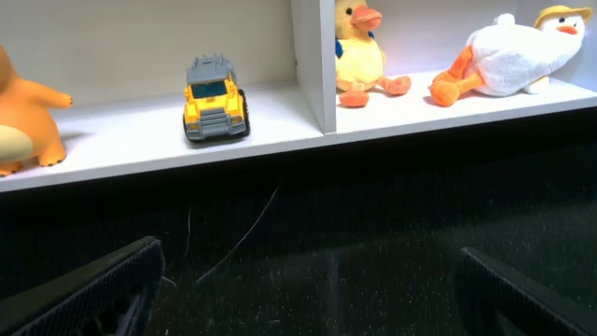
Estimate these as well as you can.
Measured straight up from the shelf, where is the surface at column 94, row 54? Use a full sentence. Relative to the shelf, the height of the surface at column 94, row 54 is 0.066 metres.
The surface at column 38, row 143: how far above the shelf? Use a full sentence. Relative to the shelf, the height of the surface at column 38, row 143 is 0.024 metres.
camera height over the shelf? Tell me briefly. The camera is 0.142 metres above the shelf.
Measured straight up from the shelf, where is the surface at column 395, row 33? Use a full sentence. Measured up from the shelf, the surface at column 395, row 33 is at 0.052 metres.
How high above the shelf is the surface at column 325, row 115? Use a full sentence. The surface at column 325, row 115 is 0.018 metres above the shelf.
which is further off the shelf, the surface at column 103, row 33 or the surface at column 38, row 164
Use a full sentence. Of the surface at column 103, row 33 and the surface at column 38, row 164, the surface at column 103, row 33 is higher.
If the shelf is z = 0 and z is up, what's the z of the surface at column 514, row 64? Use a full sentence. Measured up from the shelf, the surface at column 514, row 64 is at 0.038 metres.
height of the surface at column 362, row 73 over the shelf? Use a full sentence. The surface at column 362, row 73 is 0.032 metres above the shelf.
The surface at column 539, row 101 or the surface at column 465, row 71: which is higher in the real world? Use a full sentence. The one that's higher is the surface at column 465, row 71.
